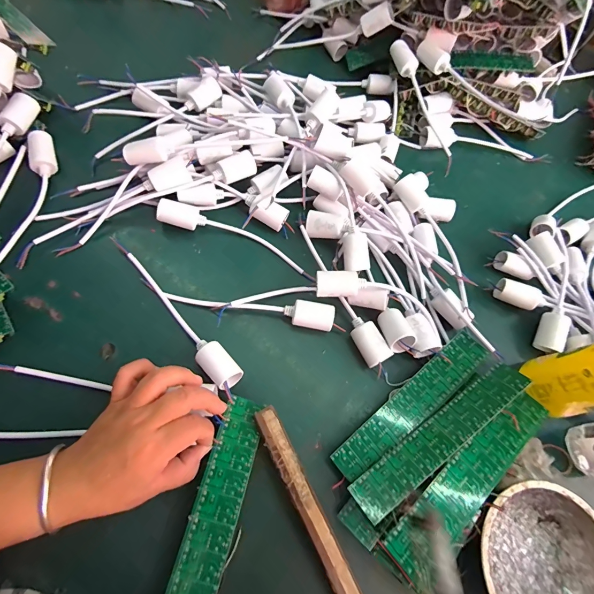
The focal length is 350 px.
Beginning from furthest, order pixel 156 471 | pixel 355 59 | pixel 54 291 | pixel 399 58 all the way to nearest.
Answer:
pixel 355 59
pixel 399 58
pixel 54 291
pixel 156 471

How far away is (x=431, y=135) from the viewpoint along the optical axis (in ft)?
1.703

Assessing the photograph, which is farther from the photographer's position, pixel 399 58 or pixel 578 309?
pixel 399 58

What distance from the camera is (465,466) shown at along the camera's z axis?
1.032 feet

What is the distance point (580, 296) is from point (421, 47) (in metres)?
0.407

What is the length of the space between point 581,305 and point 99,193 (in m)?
0.597

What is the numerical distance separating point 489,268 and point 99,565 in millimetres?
518

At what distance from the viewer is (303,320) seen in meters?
0.374

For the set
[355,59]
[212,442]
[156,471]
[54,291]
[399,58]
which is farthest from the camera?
[355,59]

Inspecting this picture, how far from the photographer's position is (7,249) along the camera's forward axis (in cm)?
37.0

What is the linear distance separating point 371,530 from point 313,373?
0.483 feet

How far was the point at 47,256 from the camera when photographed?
0.384 m

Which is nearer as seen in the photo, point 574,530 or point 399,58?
point 574,530

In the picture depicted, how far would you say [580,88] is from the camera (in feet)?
2.136

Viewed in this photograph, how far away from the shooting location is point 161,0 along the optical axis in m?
0.598

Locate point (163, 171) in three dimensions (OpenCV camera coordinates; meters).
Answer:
(-0.156, -0.147, 0.405)

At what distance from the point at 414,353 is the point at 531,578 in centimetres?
22.1

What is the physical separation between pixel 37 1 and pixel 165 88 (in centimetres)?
32.6

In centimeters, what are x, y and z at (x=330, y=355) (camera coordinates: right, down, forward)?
(3.7, 6.4, 38.2)

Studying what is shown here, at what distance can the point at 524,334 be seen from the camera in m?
0.426

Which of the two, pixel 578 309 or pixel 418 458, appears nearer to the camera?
pixel 418 458

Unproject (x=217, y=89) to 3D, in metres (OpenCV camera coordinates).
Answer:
(-0.112, -0.292, 0.486)

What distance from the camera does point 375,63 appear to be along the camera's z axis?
57.3 centimetres
